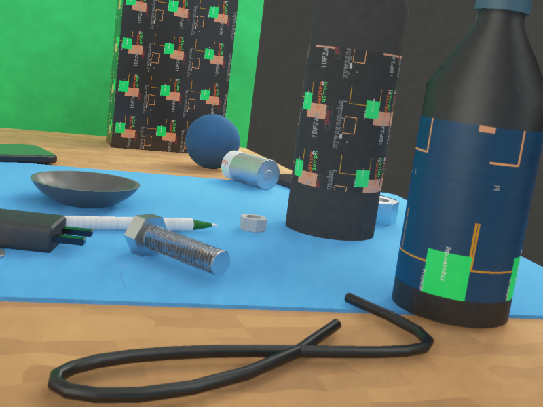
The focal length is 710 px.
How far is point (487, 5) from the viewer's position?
1.282 ft

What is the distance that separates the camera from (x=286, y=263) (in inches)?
19.04

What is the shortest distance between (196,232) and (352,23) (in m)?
0.198

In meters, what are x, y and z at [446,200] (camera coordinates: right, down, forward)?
(0.097, -0.002, 0.392)

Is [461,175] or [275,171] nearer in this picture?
[461,175]

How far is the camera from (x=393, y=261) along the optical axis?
52.6 centimetres

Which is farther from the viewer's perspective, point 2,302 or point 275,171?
point 275,171

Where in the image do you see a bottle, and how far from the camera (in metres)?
[473, 175], 0.384 metres

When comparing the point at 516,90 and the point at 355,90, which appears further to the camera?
the point at 355,90

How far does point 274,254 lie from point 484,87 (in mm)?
194

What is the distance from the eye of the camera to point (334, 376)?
0.318 meters

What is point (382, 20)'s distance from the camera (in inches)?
21.30

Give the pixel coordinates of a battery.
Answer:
(250,169)

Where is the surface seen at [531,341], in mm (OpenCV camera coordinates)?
(145, 77, 396)

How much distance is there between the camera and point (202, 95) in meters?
0.979

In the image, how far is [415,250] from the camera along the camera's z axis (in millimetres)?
409

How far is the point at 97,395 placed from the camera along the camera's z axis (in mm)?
259

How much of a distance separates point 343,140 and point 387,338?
21.9 centimetres

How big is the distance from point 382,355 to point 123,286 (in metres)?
0.149

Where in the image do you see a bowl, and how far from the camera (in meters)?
(84, 184), 0.620 meters
